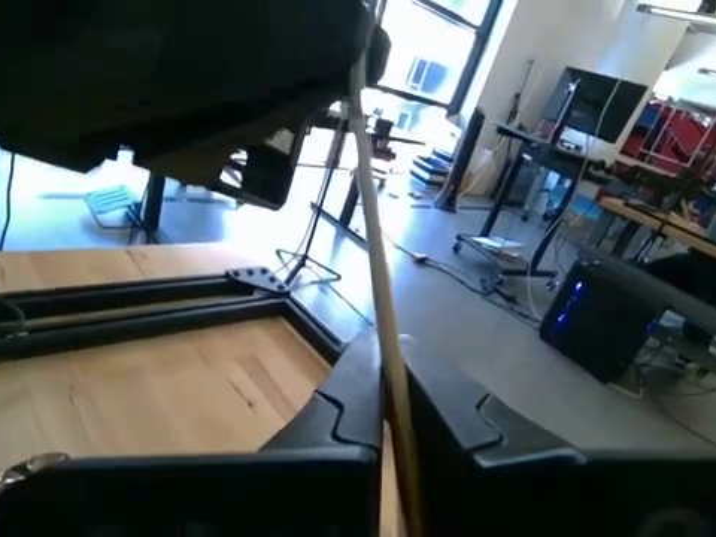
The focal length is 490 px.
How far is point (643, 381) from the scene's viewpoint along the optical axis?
2928 mm

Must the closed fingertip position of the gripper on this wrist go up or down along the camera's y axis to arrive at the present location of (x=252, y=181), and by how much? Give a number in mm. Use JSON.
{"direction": "up", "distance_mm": 54}

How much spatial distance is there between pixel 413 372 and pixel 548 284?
385.7 cm

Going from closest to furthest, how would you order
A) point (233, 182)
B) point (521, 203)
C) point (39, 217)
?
point (233, 182), point (39, 217), point (521, 203)

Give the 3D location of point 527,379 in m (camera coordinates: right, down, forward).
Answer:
(0.874, 0.574, 2.518)

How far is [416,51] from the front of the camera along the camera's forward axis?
16.344 ft

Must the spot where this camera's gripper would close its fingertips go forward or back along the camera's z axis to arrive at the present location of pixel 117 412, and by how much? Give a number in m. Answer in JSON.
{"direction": "forward", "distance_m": 0.276}

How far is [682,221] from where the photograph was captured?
272.4 cm

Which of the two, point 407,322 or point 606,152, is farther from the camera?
point 606,152

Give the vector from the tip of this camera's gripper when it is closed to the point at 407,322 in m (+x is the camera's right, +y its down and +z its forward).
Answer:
(0.263, 0.279, 2.557)

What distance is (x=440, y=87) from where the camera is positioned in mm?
5329

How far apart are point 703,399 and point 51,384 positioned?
11.611 feet

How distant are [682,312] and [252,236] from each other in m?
2.464

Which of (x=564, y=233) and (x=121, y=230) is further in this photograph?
(x=564, y=233)

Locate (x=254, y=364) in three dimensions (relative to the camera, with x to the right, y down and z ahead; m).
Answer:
(-0.106, 0.098, 0.494)

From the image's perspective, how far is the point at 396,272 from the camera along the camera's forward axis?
10.652ft

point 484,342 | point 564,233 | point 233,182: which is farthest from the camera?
point 564,233

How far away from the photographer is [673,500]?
0.120 feet

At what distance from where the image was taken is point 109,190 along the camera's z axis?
2866 millimetres

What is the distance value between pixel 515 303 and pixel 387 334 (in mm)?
3429

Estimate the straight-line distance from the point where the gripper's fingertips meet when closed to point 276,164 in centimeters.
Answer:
11.2

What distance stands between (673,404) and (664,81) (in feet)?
11.425

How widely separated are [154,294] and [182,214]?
8.577 ft

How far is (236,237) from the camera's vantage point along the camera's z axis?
2.892m

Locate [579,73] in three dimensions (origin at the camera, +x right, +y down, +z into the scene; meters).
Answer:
(1.396, -1.229, 3.066)

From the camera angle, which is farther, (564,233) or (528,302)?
(564,233)

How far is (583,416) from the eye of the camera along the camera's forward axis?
236.2 centimetres
